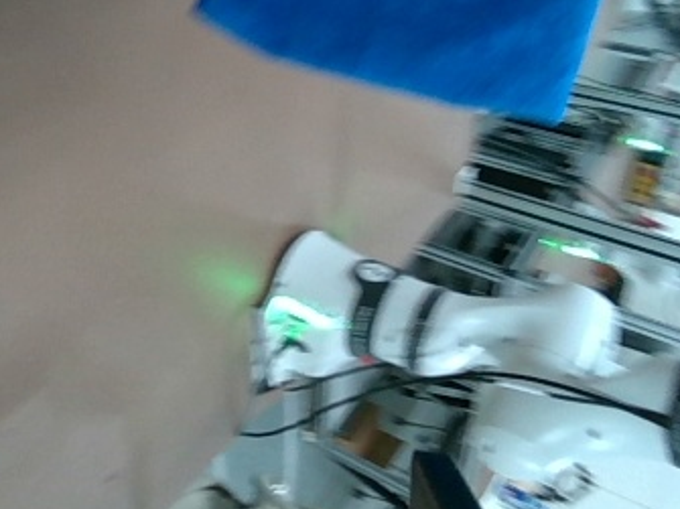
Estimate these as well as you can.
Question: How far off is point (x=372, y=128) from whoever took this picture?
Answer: 1153mm.

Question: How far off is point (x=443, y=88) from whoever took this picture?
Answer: 343mm.

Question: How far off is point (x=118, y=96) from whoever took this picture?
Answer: 656mm.

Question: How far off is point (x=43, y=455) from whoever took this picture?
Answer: 723mm.

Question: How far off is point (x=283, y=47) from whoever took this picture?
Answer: 360mm.

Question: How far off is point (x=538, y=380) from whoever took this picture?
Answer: 891mm.

